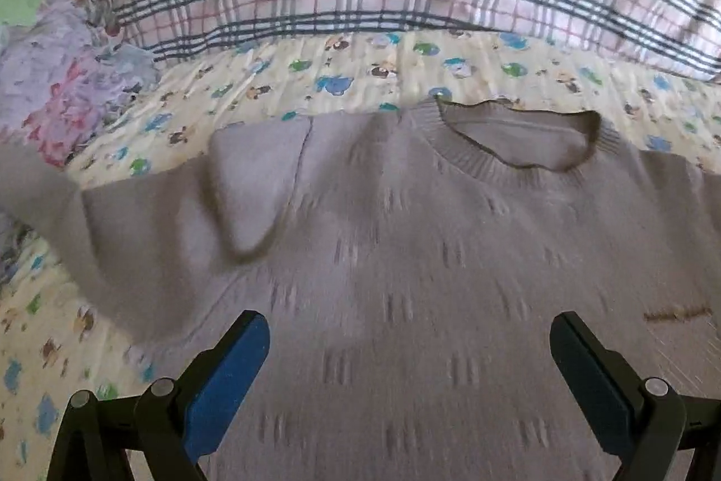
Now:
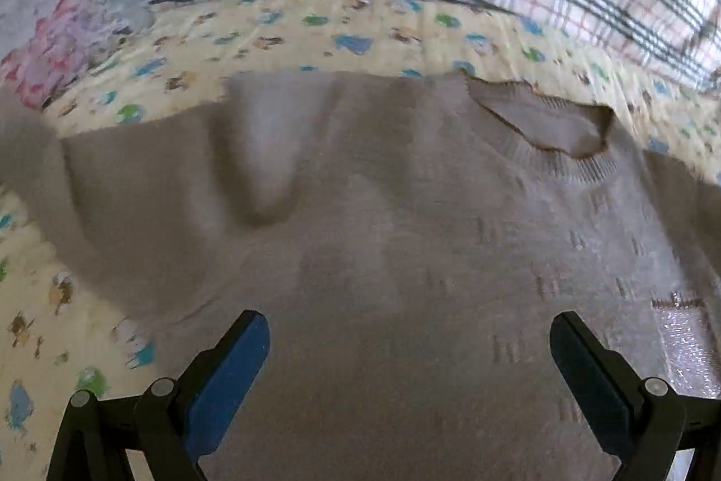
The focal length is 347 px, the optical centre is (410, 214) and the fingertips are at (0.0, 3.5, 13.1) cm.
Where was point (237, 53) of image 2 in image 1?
[230, 104]
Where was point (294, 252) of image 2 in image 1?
[273, 283]
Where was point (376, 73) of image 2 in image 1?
[352, 110]
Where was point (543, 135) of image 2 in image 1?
[520, 152]
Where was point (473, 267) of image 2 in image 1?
[437, 291]
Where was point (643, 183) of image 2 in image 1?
[639, 187]
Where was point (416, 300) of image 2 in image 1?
[378, 325]
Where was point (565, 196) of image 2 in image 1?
[542, 212]
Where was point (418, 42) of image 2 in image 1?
[396, 74]
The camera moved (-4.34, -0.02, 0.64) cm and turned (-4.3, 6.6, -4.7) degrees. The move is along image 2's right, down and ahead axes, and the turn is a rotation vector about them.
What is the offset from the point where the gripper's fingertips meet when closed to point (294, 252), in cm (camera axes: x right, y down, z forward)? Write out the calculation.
In image 1: (273, 283)
Lens distortion: too large to triangulate
Depth by eye ≈ 16.8 cm
Right of the camera ≈ -5.8 cm
Down from the camera ≈ 1.9 cm
From the fingertips = (right, down, depth) - fingertips = (-5.8, 1.9, 16.8) - (0.0, 3.5, 13.1) = (-5.8, -1.6, 3.7) cm
Between the fingers? no
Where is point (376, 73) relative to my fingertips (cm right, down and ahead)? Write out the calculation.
In image 1: (352, 110)
Lens distortion: small
Corrected for the turn = (352, 110) rotated by (4.3, -6.6, 4.7) degrees = (318, 71)
Parallax in x = 318 - 376 = -58 px
Pixels from centre = 318 - 410 = -92 px
Depth = (focal length * move right - pixels from centre * move ahead) / parallax = (347 * (-4.34) - (-92) * 0.64) / (-58) = (-1505.98 - (-58.88)) / (-58) = -1447.1 / (-58) = 24.9 cm
Right of the camera ≈ -2.6 cm
Down from the camera ≈ -10.9 cm
From the fingertips = (right, down, depth) - fingertips = (-2.6, -10.9, 24.9) - (0.0, 3.5, 13.1) = (-2.6, -14.4, 11.8) cm
Between the fingers? no
